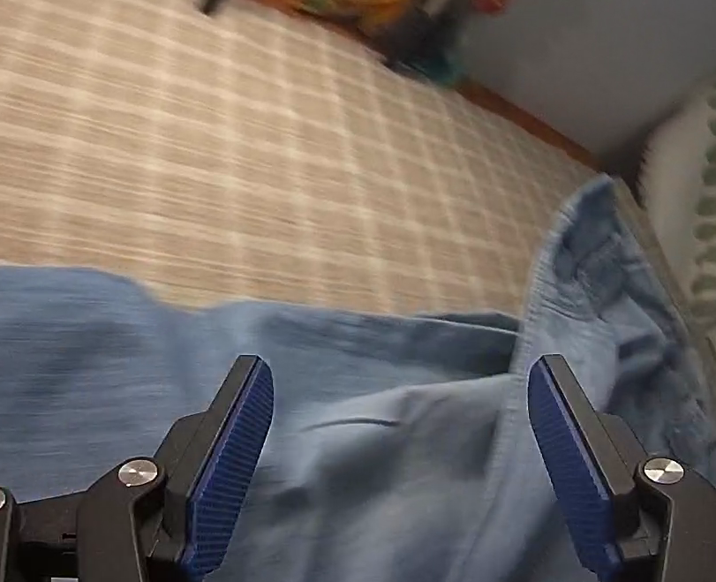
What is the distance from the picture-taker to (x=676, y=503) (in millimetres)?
63

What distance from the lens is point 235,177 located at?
28.7 cm

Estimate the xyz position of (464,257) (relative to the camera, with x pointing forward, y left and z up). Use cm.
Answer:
(38.2, -7.6, 2.4)

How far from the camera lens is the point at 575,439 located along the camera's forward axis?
82 millimetres

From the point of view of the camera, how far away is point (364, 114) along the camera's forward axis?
407 mm

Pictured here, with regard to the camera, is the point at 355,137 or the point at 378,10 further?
the point at 378,10

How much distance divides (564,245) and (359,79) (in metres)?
0.220

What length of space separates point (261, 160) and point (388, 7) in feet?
0.880

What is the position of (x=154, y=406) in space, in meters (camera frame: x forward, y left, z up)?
(0.192, 0.076, -0.045)

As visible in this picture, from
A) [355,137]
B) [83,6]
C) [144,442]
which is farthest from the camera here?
[355,137]

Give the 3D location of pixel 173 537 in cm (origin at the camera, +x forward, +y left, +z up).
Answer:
(7.1, 2.7, -3.7)

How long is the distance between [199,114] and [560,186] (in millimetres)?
458

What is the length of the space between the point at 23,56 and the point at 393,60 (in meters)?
0.352

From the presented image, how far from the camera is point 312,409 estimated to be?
0.236 metres

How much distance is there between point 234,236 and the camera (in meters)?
0.265

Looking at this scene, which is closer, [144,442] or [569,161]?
[144,442]

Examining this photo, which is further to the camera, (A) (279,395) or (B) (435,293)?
(B) (435,293)

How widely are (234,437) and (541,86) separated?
0.720m

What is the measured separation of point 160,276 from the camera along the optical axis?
0.744 feet

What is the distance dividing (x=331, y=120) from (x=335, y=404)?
0.711 feet

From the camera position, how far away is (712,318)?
0.682 meters

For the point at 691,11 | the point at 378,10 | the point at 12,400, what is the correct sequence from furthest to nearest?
1. the point at 691,11
2. the point at 378,10
3. the point at 12,400

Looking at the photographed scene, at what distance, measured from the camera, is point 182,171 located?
0.870 feet
